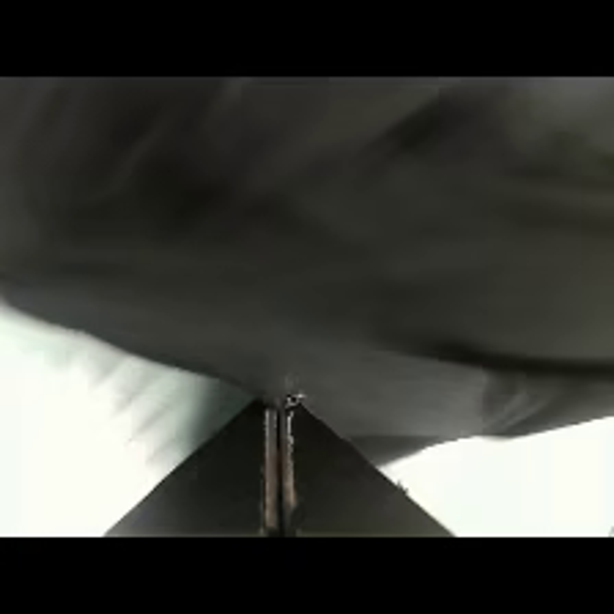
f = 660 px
Prompt: Can you tell how far the spot at pixel (111,459) is from the camera?
Response: 28.6cm

Prompt: Find the depth of the spot at pixel (91,464).
Response: 28.1cm

Prompt: What's the range from the camera to the spot at pixel (132,439)?
Response: 29.1cm

Prompt: Taking depth into account, what's the distance between the spot at pixel (116,453) and the spot at pixel (113,489)?
Response: 1.7cm

Prompt: depth from camera for the spot at pixel (132,426)
Response: 28.9cm

Prompt: Camera-to-spot at pixel (116,453) range?
Response: 28.8cm

Prompt: So how far away from us is the spot at pixel (113,489) in this picture?
Response: 29.1cm

